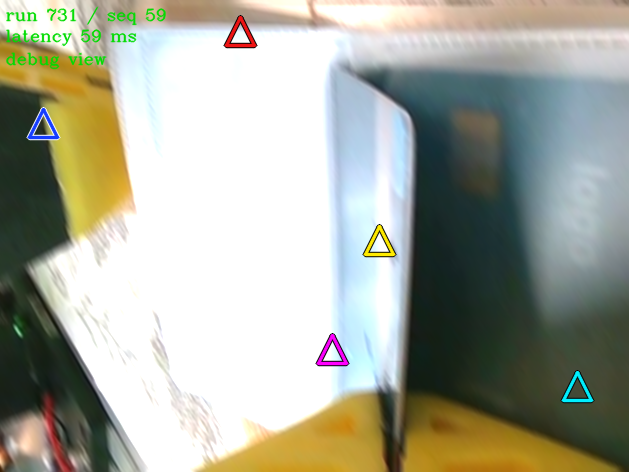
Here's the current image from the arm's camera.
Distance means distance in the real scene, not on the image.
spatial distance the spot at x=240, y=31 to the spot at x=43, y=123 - 5.6 cm
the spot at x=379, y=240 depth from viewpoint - 9.3 cm
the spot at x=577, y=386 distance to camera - 7.5 cm
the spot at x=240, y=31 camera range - 10.5 cm
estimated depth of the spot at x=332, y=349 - 11.9 cm
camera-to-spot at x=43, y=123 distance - 13.6 cm
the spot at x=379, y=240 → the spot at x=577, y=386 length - 3.5 cm
